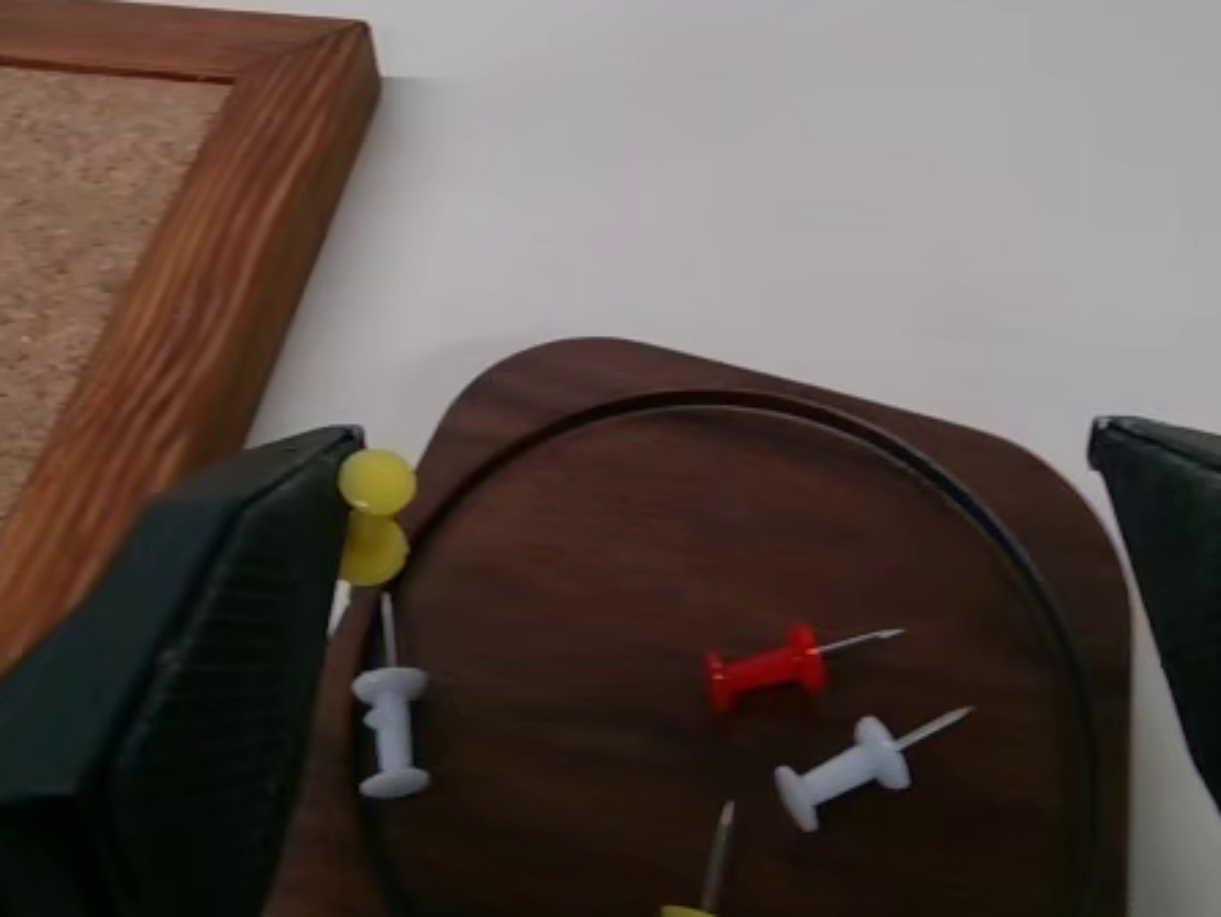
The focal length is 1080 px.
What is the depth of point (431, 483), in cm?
13.9
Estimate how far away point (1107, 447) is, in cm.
10.3
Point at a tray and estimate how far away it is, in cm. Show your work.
Pixel: (579, 458)
Endpoints: (692, 357), (692, 904)
Size in the image = 904 - 357 = 547 px
Actual size ~ 7.0 cm
Distance from the camera = focal length * actual size / size in the image = 1080 * 7.0 / 547 = 13.8 cm
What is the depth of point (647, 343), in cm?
15.4
